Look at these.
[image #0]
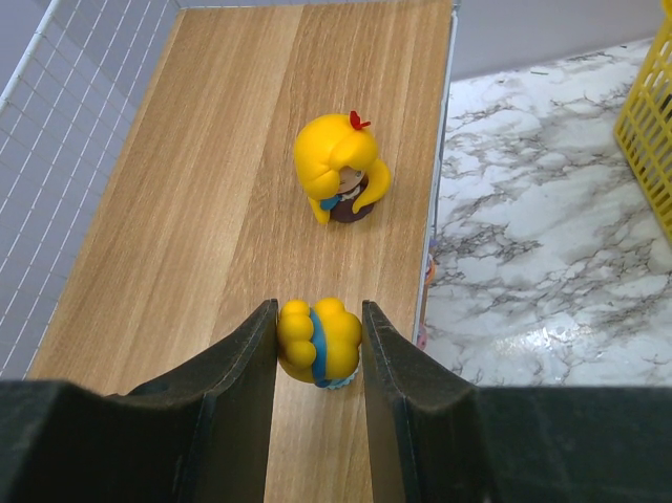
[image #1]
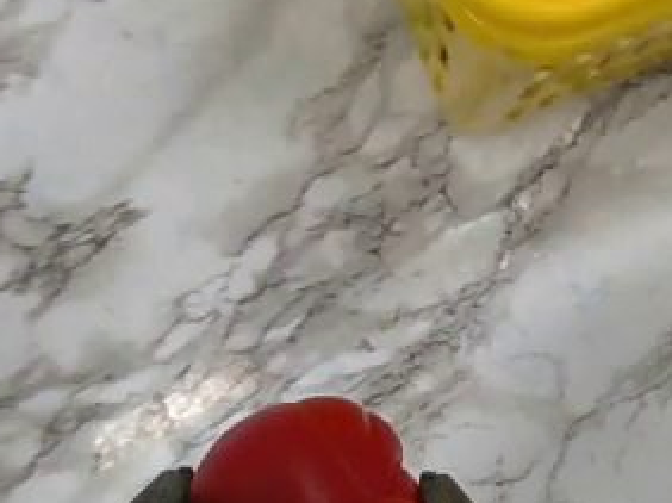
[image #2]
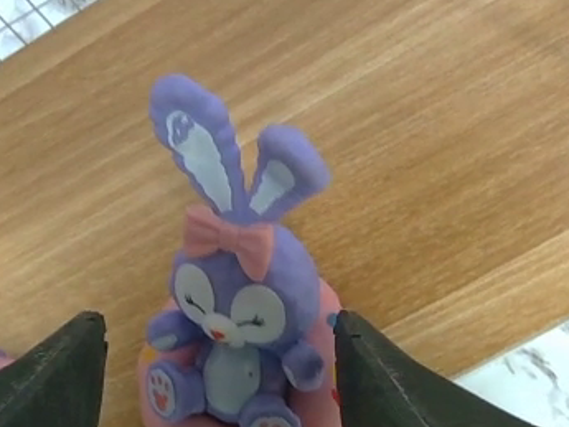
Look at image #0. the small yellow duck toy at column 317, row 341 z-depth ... 136 millimetres
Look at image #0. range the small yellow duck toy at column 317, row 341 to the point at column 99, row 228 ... 168 millimetres
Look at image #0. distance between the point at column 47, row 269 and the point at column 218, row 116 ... 127 millimetres
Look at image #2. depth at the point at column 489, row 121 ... 197 millimetres
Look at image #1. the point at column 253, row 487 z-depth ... 122 millimetres
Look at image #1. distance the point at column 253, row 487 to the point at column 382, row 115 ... 333 millimetres
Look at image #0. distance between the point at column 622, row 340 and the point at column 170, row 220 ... 582 millimetres
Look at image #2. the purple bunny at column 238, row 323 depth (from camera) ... 146 millimetres
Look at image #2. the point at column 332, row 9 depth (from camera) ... 227 millimetres
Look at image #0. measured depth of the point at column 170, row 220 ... 226 millimetres
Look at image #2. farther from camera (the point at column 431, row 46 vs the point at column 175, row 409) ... the point at column 431, row 46
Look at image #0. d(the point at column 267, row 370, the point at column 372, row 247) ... 95 millimetres
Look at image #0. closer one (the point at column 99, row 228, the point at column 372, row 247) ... the point at column 372, row 247
